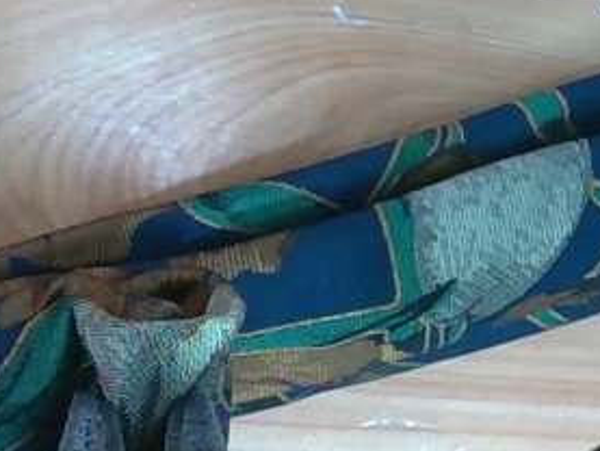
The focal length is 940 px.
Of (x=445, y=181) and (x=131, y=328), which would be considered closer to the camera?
(x=131, y=328)

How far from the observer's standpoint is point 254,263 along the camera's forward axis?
165mm

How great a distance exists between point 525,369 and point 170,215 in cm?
9.5

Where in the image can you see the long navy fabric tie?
[525, 220]

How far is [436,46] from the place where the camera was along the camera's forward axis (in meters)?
0.176

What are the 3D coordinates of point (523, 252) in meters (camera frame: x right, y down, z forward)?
(0.040, 0.005, 0.180)

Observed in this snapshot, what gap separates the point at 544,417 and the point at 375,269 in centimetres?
7.7

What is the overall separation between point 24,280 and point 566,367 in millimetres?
126

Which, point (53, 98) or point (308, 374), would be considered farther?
point (308, 374)

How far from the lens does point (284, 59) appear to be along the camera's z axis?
0.165 m

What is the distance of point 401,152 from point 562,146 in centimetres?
3.1

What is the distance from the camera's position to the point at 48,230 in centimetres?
15.9

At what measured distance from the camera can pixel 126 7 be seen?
15.1 cm

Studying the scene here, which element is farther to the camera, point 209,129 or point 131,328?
point 209,129

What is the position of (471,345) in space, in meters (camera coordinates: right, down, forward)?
(0.033, 0.024, 0.192)

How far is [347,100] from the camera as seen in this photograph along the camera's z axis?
173 millimetres

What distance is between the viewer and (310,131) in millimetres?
172

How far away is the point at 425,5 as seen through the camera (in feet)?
0.563
